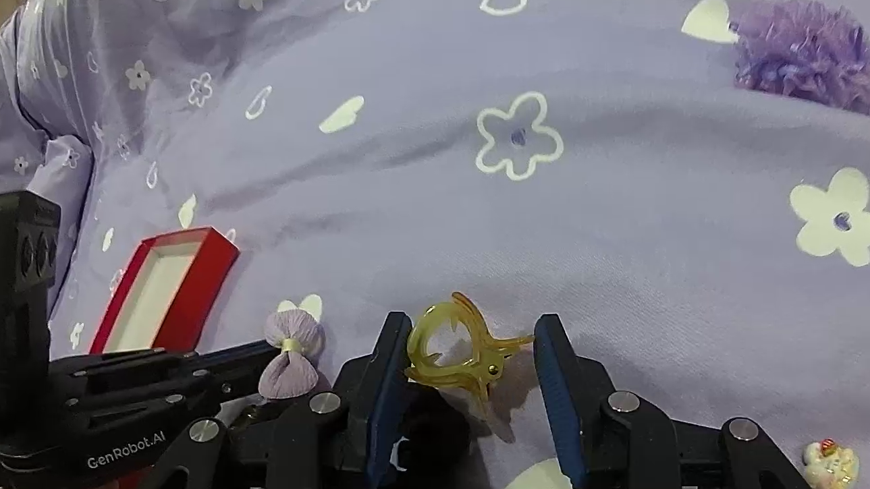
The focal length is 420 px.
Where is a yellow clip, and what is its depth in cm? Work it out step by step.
Pixel: (481, 370)
Endpoints: (440, 388), (483, 317)
Size in pixels = sqrt((483 - 440)**2 + (388 - 317)**2) = 83 px
Physical size ~ 2.5 cm
Distance from the camera = focal length * physical size / size in pixels = 420 * 2.5 / 83 = 12.7 cm
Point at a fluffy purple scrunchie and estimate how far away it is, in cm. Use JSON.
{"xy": [807, 50], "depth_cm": 12.2}
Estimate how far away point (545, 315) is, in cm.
11.8
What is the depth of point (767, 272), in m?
0.112
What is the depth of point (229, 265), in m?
0.260
